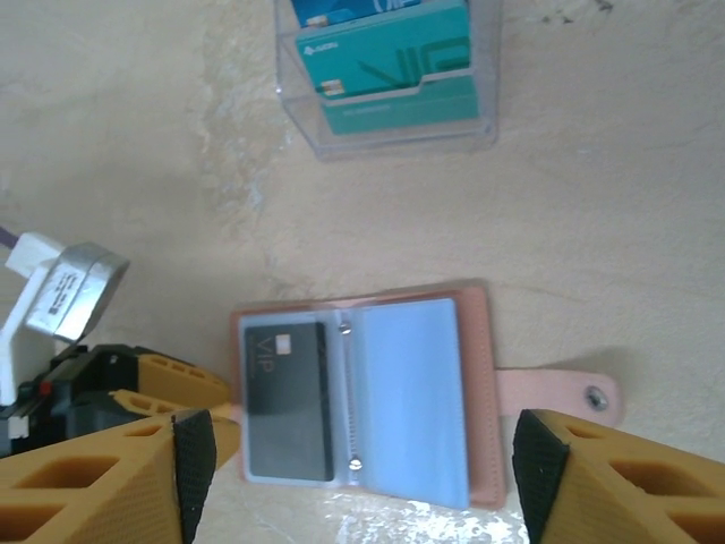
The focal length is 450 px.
pixel column 180, row 118 distance from the teal card located at column 385, row 68: 7.3 inches
pixel column 59, row 477 ↔ pixel column 33, row 294 distance: 6.4 inches
Distance (pixel column 238, row 221, pixel column 426, row 67): 6.1 inches
